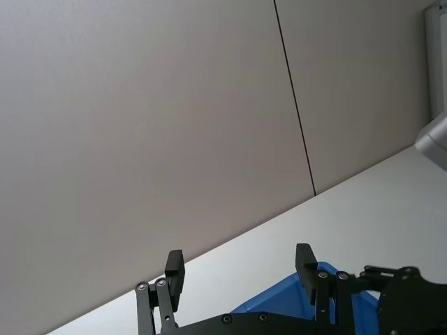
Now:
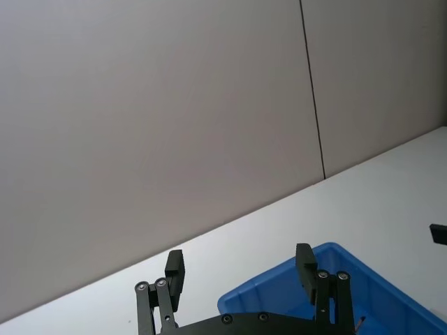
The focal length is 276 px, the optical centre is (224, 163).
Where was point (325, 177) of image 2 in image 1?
[315, 194]
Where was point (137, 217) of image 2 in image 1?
[136, 242]
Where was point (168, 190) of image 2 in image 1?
[166, 214]
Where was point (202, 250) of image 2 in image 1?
[201, 271]
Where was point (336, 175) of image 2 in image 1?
[326, 191]
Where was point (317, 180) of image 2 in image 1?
[308, 196]
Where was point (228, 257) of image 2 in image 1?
[227, 278]
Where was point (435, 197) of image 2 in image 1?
[419, 209]
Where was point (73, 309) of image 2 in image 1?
out of view
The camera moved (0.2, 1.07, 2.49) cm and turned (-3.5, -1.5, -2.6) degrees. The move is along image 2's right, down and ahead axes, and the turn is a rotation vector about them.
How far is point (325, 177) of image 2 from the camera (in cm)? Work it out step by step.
In image 1: (315, 194)
Lens distortion: small
Without the rotation = (315, 194) rotated by (3.5, 1.5, 2.6) degrees = (321, 181)
Shift in x = 321 - 325 = -4 px, too small to triangulate
Depth by eye ≈ 67.2 cm
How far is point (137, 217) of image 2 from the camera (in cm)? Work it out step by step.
In image 1: (136, 242)
Lens distortion: small
Without the rotation = (136, 242) rotated by (3.5, 1.5, 2.6) degrees = (142, 220)
Shift in x = 142 - 137 = 5 px, too small to triangulate
Depth by eye ≈ 52.1 cm
